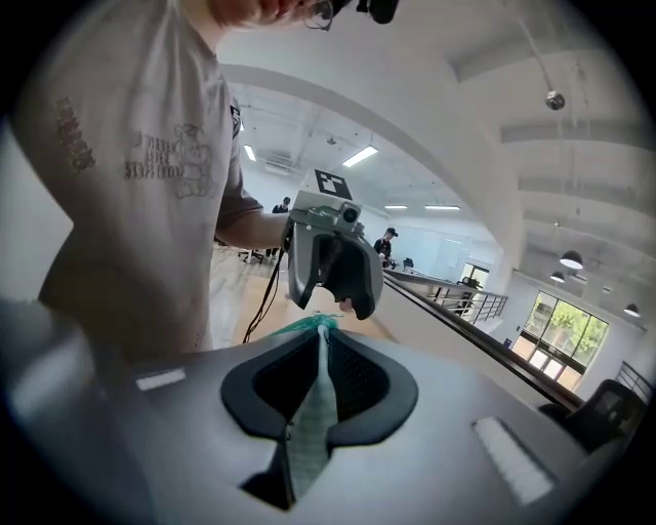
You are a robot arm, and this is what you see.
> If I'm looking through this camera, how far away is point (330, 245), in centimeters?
19.1
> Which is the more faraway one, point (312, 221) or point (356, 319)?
point (356, 319)
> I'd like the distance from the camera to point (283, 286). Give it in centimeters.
109.0
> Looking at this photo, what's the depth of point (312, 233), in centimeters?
16.9
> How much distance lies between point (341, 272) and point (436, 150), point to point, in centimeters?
172.1
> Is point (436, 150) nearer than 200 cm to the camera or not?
yes
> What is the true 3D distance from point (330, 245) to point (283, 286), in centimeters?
98.2
